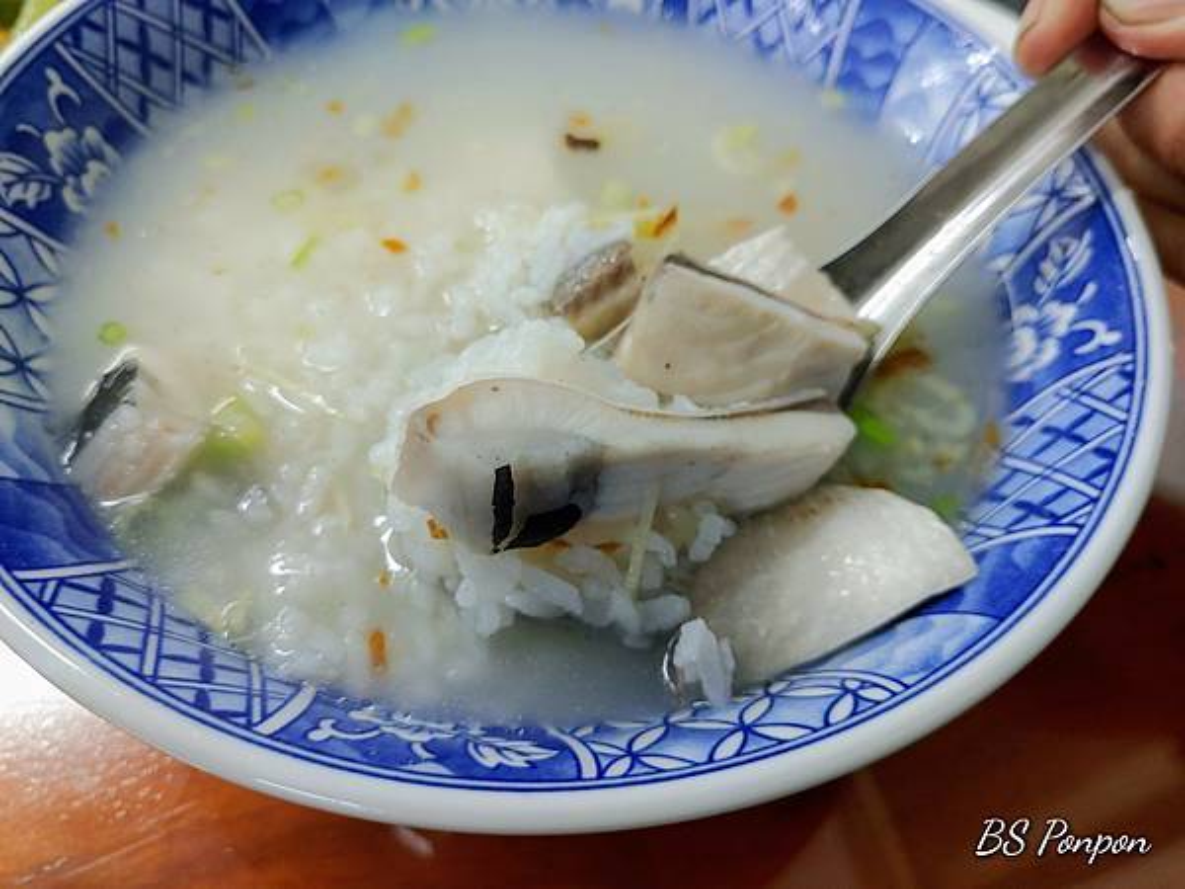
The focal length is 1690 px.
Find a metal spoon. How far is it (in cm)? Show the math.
Position in the image: (970, 206)
Edge pixels: (662, 674), (1106, 46)
Span in the image = sqrt((1106 - 662)^2 + (674 - 46)^2) = 769 px
Real span: about 12.5 cm
Depth = focal length * real span / span in the image = 1690 * 12.5 / 769 = 27.5 cm
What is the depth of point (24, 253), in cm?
27.6
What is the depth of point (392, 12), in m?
0.34
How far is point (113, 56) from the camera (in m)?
0.30
